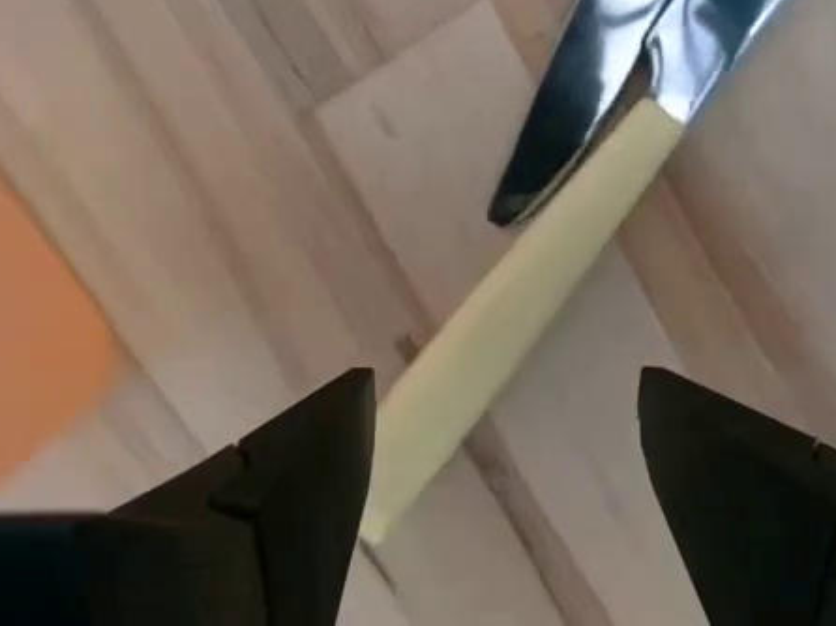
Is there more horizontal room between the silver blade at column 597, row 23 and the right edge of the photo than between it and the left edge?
No

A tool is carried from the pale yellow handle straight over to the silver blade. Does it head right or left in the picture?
Right

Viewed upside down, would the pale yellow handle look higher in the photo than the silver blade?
Yes

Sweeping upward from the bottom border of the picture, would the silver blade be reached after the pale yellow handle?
Yes

